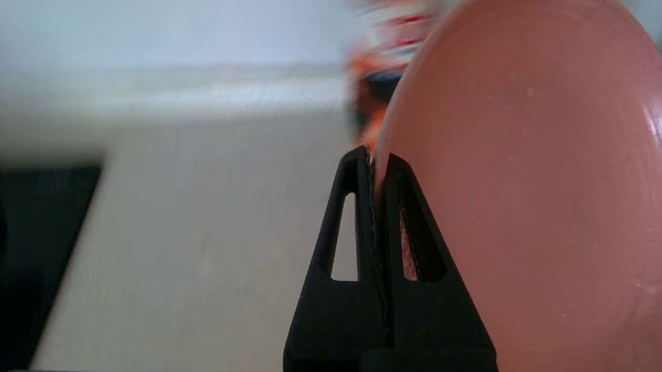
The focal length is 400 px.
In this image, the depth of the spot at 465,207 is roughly 16.6 centimeters.
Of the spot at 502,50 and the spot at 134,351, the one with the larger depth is the spot at 134,351.
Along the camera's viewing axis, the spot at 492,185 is 17.4 centimeters out.
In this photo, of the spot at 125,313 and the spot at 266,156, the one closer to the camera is the spot at 125,313.
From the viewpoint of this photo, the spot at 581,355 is 18.4 centimeters away.
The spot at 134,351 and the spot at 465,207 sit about 26.3 centimeters from each other.
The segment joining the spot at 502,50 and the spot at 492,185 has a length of 5.7 centimeters.
